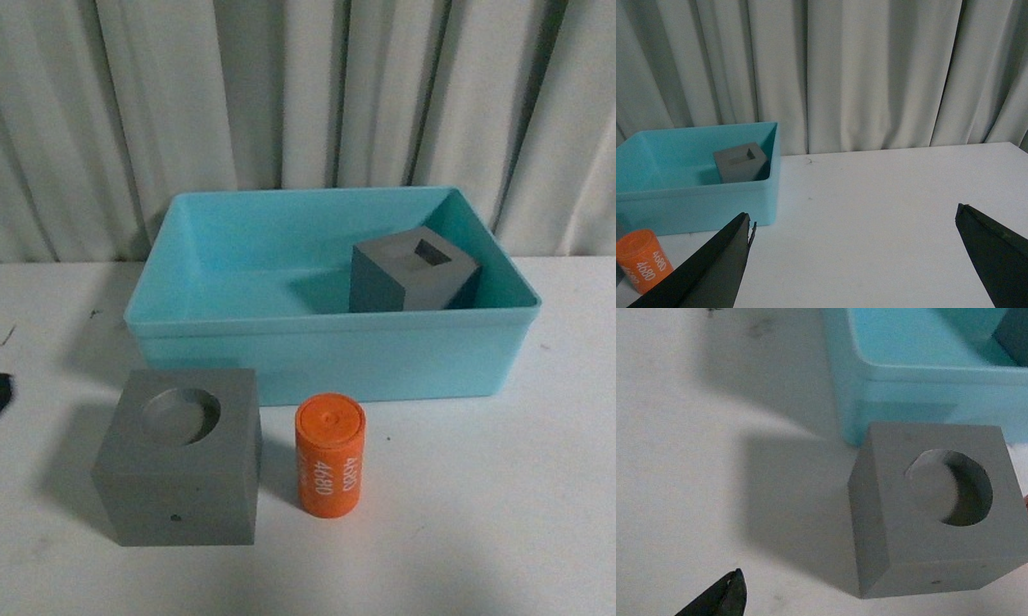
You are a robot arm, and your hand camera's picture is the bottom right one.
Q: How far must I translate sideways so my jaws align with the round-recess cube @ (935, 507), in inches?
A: right: 1.2 inches
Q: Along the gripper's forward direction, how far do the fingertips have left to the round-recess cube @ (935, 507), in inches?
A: 4.8 inches
